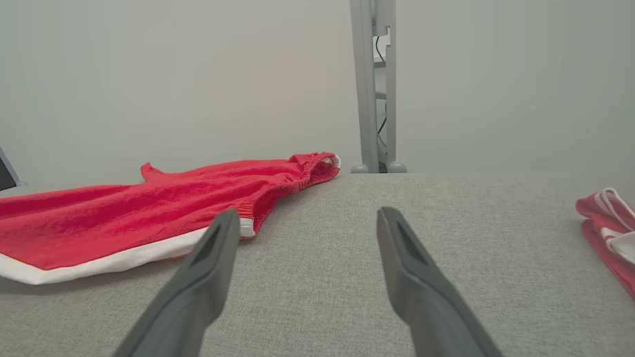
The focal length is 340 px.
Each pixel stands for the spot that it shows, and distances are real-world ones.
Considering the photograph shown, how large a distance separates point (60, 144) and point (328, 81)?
678mm

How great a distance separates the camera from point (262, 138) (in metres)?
0.719

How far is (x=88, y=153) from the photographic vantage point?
808 mm

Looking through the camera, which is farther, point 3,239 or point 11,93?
point 11,93

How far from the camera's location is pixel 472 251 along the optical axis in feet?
0.797

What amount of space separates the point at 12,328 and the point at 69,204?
0.380 ft

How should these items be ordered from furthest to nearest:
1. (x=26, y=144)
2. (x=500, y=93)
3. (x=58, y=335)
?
(x=26, y=144), (x=500, y=93), (x=58, y=335)

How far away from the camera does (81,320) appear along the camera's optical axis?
0.250m

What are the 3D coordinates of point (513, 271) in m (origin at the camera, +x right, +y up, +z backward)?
(0.124, -0.059, -0.217)

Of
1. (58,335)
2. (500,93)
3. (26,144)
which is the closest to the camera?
(58,335)

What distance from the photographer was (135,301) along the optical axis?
0.844 ft

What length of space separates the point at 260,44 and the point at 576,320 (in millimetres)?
625

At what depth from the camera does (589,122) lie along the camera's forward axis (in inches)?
23.30

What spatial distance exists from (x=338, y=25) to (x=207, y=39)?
256 mm

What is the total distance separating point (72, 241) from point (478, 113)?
2.088ft

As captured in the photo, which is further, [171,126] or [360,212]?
[171,126]

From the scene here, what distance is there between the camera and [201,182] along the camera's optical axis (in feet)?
1.173

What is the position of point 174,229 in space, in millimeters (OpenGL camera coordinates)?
(-128, -45, -298)

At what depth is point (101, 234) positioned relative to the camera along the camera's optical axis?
0.308m

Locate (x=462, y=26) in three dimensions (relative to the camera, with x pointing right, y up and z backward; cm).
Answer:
(24.2, 25.5, -58.4)

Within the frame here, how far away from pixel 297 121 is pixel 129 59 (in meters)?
0.376

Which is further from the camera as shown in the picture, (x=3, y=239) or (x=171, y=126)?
(x=171, y=126)

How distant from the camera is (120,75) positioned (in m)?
0.713
